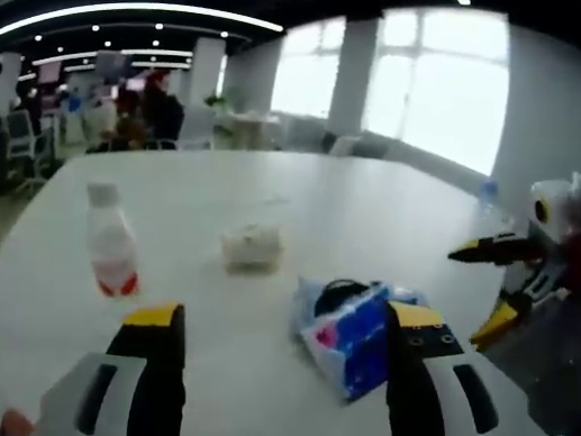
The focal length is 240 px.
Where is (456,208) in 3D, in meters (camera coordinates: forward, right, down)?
(0.988, 0.836, -0.037)

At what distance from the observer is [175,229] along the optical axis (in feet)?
1.384

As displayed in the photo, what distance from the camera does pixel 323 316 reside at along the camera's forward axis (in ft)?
0.911

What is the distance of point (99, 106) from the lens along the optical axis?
166.6 centimetres

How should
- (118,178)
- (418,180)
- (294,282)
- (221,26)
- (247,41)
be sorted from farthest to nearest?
(247,41)
(221,26)
(418,180)
(118,178)
(294,282)

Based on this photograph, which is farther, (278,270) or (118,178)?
(118,178)

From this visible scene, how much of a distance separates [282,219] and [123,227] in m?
0.396

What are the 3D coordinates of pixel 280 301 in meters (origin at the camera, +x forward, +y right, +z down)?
(0.319, -0.013, 0.117)

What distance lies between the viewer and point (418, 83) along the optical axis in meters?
2.108

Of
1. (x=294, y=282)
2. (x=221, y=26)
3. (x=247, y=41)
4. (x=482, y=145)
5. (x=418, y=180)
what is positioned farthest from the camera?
(x=247, y=41)

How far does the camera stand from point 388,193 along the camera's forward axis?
36.79 inches

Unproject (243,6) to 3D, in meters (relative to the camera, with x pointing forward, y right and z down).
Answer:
(3.006, -0.829, -3.848)

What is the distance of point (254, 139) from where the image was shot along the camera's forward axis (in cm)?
332.9

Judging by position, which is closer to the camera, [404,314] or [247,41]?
[404,314]

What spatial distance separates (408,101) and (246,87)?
402.6 cm

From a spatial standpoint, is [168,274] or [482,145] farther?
[482,145]

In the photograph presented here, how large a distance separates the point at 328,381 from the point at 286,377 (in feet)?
0.154

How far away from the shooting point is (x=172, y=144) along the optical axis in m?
2.042

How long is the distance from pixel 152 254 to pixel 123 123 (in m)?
2.492

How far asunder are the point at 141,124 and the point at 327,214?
263.9 cm

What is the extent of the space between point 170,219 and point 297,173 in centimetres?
58.9

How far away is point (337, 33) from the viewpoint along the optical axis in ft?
9.301

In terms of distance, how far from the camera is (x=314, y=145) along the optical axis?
9.082ft
